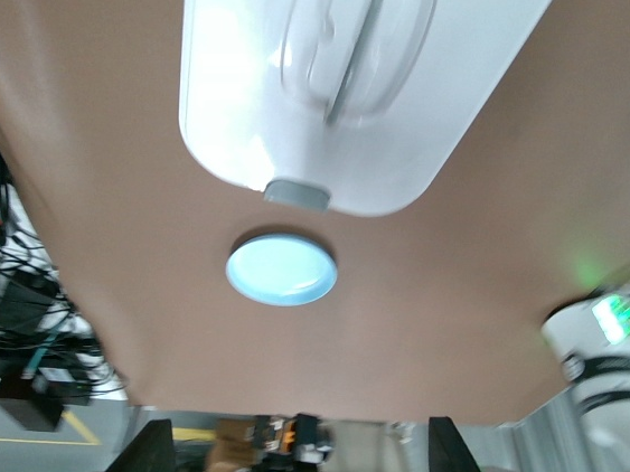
Operator: Next target the box at (x=339, y=98): what gripper-frame move gets the fingertips there in mm?
Robot: Right 20mm, up 175mm, forward 210mm.
